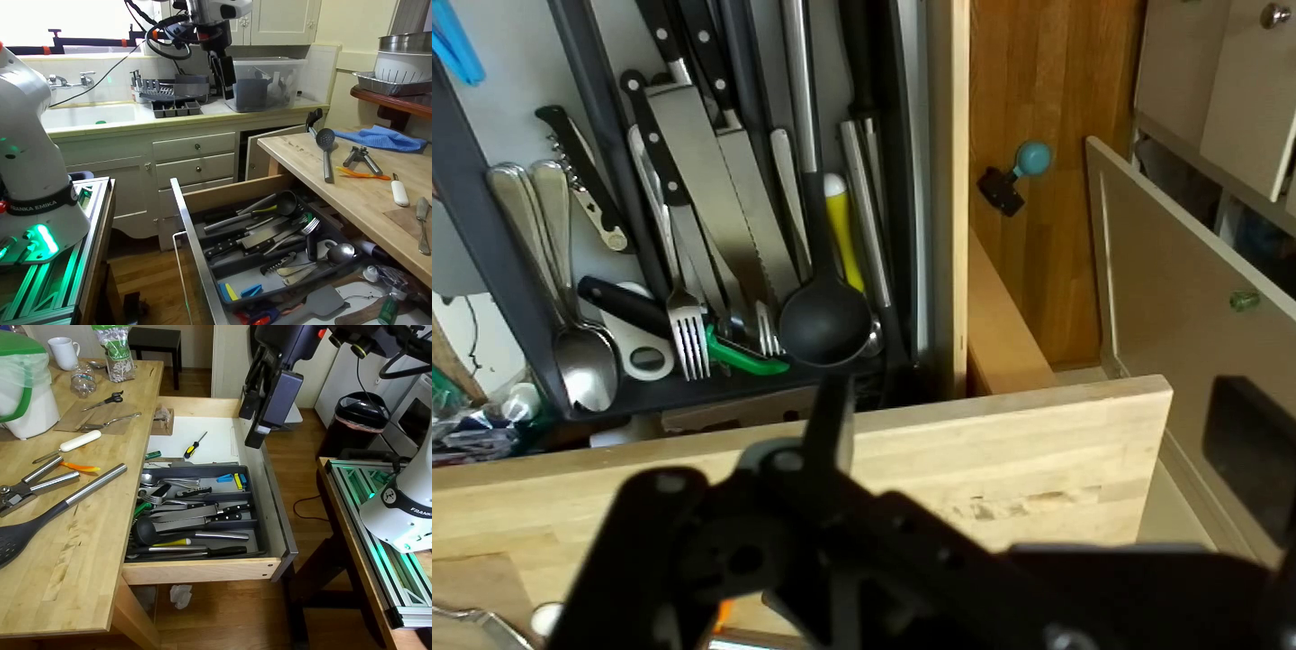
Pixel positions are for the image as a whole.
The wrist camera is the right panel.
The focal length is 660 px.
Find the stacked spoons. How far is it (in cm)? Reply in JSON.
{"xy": [585, 364], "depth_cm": 58.8}
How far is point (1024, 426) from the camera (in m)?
0.495
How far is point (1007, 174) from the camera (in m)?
1.353
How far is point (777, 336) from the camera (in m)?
0.606
